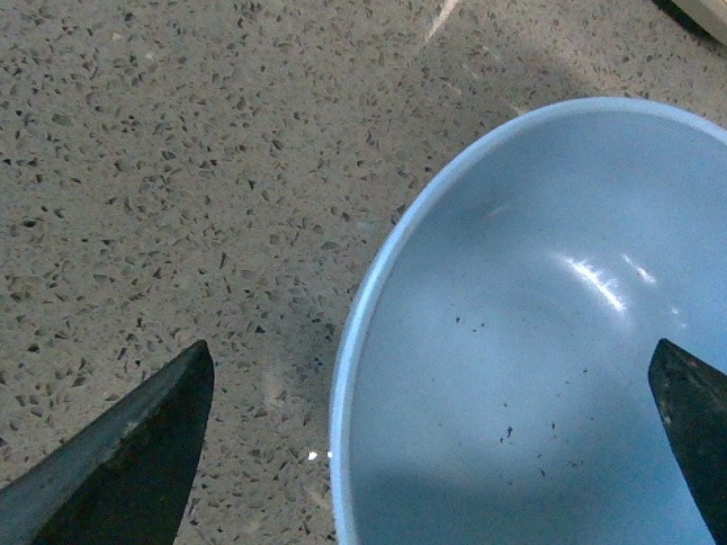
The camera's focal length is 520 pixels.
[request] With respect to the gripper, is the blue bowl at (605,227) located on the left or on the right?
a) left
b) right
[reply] b) right
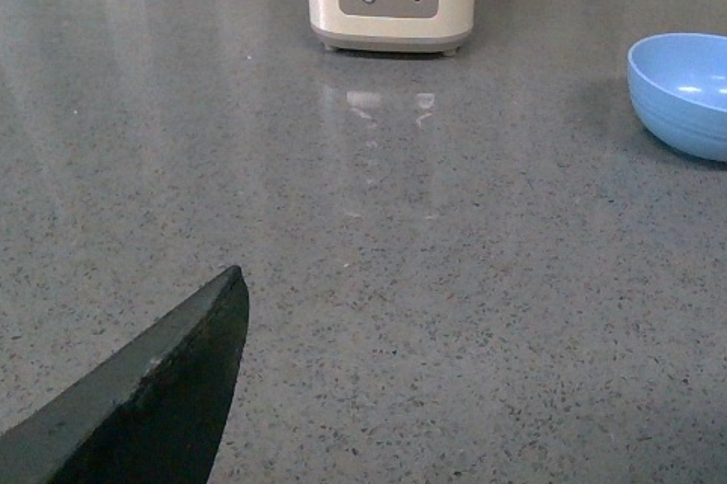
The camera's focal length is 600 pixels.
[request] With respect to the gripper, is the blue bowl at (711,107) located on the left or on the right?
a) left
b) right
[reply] b) right
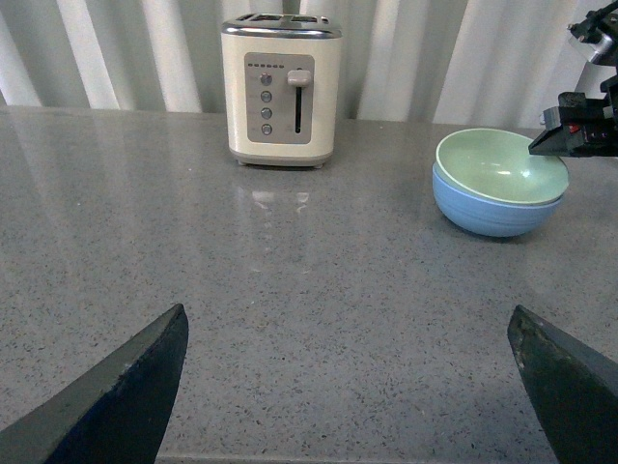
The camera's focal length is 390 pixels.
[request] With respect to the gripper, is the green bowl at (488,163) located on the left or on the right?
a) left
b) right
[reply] b) right
